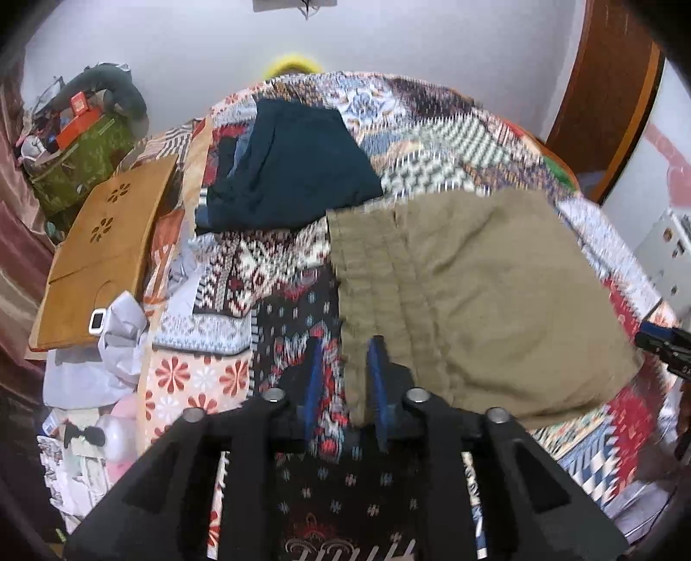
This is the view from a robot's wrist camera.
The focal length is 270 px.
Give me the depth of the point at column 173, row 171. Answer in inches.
20.5 inches, roughly.

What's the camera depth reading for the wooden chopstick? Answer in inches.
This image doesn't seem to have a wooden chopstick in it.

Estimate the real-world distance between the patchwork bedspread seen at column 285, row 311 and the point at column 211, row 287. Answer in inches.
That's roughly 4.8 inches.

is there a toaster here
no

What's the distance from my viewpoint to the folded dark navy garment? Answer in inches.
It's roughly 14.8 inches from the lens.

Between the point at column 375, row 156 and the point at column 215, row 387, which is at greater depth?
The point at column 375, row 156 is deeper.

